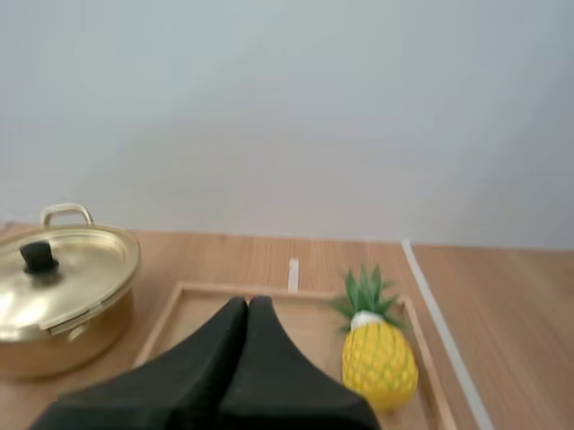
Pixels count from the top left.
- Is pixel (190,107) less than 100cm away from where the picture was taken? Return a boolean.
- True
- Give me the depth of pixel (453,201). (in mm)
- 487mm.
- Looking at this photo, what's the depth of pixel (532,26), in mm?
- 378mm.
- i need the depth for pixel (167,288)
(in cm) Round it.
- 42cm.
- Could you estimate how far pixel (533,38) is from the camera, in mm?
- 384mm.
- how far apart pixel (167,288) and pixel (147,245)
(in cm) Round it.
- 11cm.
